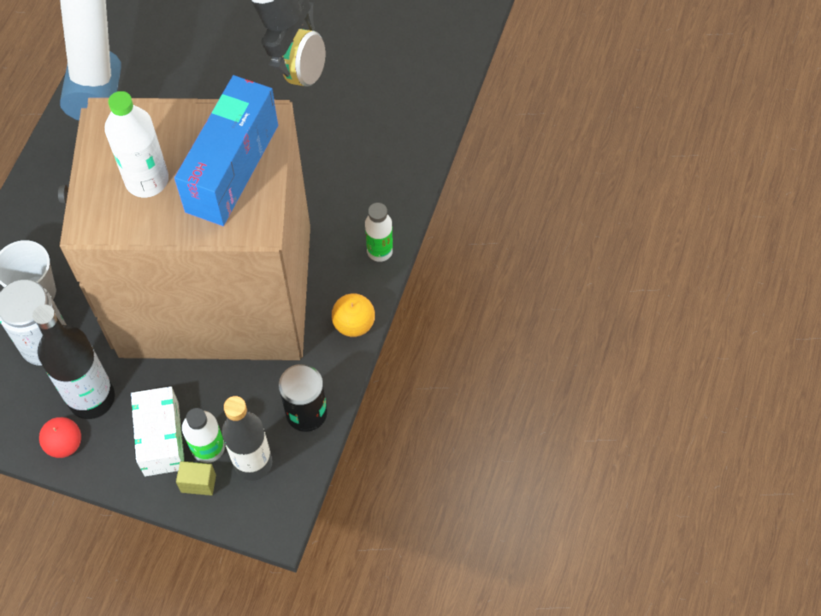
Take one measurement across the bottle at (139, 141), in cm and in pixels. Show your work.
Actual size ~ 6.0 cm
Edges: (112, 151), (155, 136)
Size in pixels = sqrt((155 - 112)**2 + (151 - 136)**2) = 46 px
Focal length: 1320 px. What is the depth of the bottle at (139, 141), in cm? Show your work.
Distance from the camera = focal length * actual size / size in pixels = 1320 * 6.0 / 46 = 172.2 cm
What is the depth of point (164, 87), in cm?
237.9
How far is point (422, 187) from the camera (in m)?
2.281
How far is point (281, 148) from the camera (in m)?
1.887
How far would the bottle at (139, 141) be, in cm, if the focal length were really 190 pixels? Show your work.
Distance from the camera = focal length * actual size / size in pixels = 190 * 6.0 / 46 = 24.8 cm
